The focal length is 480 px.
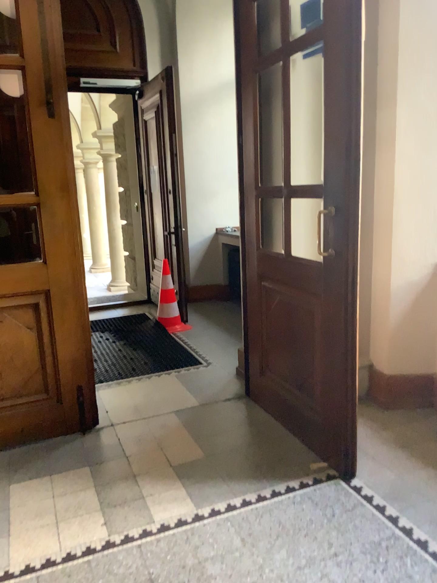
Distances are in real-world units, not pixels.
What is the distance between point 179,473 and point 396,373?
5.16 feet

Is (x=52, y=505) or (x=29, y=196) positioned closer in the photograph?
(x=52, y=505)

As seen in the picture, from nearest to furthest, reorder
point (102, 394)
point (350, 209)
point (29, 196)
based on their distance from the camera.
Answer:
1. point (350, 209)
2. point (29, 196)
3. point (102, 394)

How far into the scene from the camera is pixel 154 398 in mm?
3434

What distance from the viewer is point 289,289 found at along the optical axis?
2.76 metres

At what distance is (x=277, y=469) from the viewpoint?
249 cm

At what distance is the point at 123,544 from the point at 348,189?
1.81 metres

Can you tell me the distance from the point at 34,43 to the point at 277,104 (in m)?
1.36

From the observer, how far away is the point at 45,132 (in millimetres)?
2604

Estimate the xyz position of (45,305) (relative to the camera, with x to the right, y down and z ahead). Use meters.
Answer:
(-0.98, 0.11, 2.76)

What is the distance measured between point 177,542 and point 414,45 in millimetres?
2859

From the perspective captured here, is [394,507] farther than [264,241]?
No

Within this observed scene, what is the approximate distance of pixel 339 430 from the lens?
8.07ft

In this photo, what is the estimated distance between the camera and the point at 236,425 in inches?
117

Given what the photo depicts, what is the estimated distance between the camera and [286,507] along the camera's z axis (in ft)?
7.22

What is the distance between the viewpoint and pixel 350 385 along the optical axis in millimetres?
2367

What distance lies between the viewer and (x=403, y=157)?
2.87 meters

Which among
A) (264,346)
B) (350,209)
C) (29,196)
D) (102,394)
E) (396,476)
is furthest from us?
(102,394)

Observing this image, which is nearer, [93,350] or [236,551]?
[236,551]

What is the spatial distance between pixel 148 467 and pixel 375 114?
8.02 feet

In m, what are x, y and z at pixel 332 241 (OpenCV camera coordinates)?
(0.54, -0.21, 2.29)

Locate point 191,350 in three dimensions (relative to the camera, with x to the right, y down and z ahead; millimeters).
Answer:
(-241, 599, 4406)

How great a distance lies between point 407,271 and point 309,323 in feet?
2.78
